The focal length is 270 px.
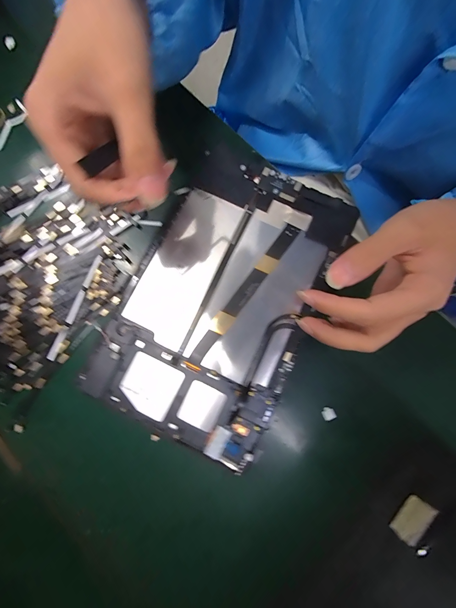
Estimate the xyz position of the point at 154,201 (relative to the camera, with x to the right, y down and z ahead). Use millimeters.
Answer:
(-41, -56, 150)

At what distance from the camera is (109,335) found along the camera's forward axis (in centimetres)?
22.1

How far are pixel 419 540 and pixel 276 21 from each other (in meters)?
0.42

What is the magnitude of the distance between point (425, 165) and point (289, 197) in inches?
6.42

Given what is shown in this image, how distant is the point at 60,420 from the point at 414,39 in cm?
41.2

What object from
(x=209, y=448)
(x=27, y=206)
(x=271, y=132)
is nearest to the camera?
(x=209, y=448)

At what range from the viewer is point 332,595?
16.0cm

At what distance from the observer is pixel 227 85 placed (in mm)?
394

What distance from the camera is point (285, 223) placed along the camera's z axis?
0.787 feet

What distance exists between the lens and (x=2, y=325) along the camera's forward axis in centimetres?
24.9

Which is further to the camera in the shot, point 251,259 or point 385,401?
point 385,401

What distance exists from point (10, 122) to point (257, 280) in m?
0.31

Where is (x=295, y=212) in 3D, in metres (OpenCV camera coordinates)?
(0.060, -0.081, 0.240)

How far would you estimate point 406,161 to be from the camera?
28.9cm

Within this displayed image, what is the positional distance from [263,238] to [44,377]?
0.23 m

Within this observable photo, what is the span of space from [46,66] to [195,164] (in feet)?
0.41

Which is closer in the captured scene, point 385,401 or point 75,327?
point 75,327

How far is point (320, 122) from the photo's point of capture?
30.5cm

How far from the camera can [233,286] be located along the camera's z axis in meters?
0.23

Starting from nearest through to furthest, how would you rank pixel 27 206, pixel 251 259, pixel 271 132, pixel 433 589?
pixel 433 589, pixel 251 259, pixel 27 206, pixel 271 132

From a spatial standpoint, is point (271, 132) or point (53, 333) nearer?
point (53, 333)

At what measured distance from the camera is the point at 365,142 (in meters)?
0.28

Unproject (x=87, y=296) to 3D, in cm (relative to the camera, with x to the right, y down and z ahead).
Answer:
(-13.0, -0.7, 25.2)
